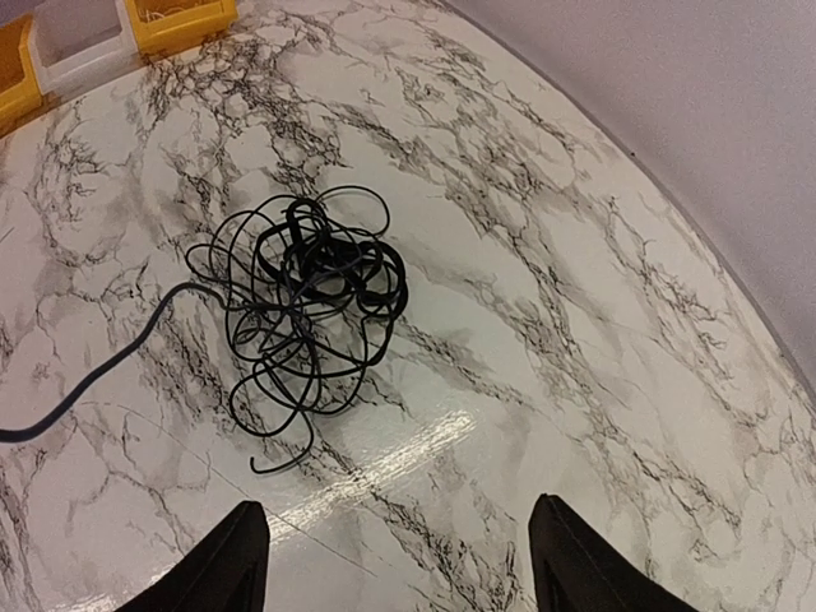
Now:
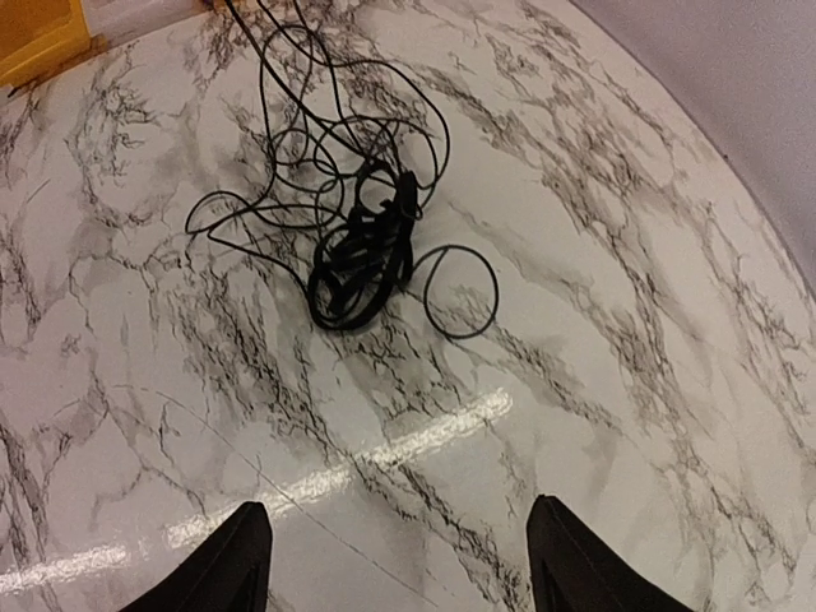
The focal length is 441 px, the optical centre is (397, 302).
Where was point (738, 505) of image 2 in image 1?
[666, 468]
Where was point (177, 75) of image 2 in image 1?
[122, 128]
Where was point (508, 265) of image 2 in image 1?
[415, 272]
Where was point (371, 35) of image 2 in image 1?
[291, 79]
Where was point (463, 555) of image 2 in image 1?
[394, 527]
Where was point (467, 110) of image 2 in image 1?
[376, 139]
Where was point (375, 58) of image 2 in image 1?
[294, 100]
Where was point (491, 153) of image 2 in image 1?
[398, 176]
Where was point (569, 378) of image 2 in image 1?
[477, 364]
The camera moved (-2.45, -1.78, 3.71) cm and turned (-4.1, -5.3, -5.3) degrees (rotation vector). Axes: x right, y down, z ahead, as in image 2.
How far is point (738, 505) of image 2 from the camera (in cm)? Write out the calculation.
Same point in image 1: (666, 468)
Lens distortion: too large to triangulate
Depth ≈ 20.9 cm
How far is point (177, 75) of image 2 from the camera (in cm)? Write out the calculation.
Same point in image 1: (122, 128)
Lens distortion: too large to triangulate
Depth ≈ 31.6 cm
